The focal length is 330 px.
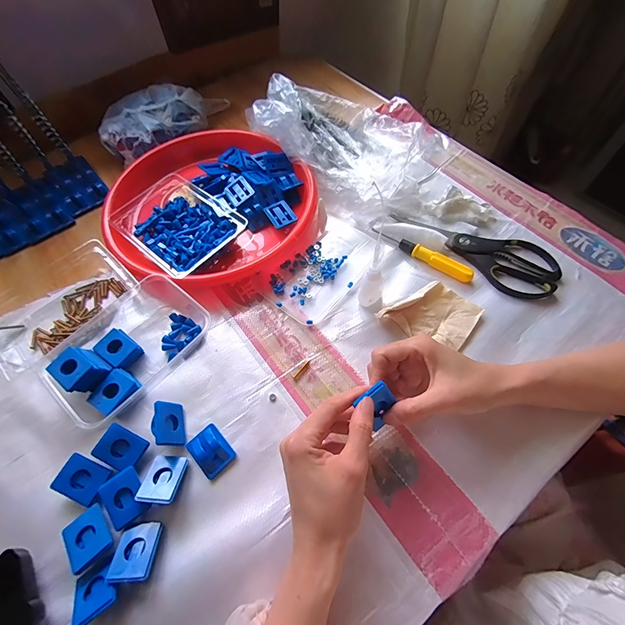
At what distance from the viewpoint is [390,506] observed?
0.308 metres

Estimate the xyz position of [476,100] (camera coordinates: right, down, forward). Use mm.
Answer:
(582, -752, 1169)

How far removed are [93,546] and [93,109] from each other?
0.688m

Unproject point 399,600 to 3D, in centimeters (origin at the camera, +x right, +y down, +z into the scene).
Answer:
(7.3, 24.2, 27.7)

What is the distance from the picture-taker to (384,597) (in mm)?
279

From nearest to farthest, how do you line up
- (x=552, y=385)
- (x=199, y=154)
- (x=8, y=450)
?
1. (x=552, y=385)
2. (x=8, y=450)
3. (x=199, y=154)

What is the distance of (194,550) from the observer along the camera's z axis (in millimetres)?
299

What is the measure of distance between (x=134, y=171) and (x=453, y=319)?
50.6cm

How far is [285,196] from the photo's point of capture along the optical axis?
492mm

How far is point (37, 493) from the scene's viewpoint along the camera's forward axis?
32.5 centimetres

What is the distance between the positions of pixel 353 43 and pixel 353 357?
975 millimetres

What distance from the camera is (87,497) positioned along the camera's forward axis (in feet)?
1.032

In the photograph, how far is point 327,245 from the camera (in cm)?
46.6

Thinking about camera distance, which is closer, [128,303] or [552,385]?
[552,385]

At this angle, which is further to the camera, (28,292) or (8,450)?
(28,292)

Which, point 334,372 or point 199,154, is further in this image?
point 199,154

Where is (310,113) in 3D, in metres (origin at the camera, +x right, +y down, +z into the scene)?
(-0.003, -0.321, 0.531)

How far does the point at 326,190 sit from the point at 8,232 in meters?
0.478

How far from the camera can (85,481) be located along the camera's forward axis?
32.0 centimetres

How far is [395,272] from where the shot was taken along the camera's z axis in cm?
44.0

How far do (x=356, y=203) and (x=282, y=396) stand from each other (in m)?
0.297

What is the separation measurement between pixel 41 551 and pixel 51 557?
0.47 inches

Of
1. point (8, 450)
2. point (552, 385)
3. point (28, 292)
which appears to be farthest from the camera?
point (28, 292)
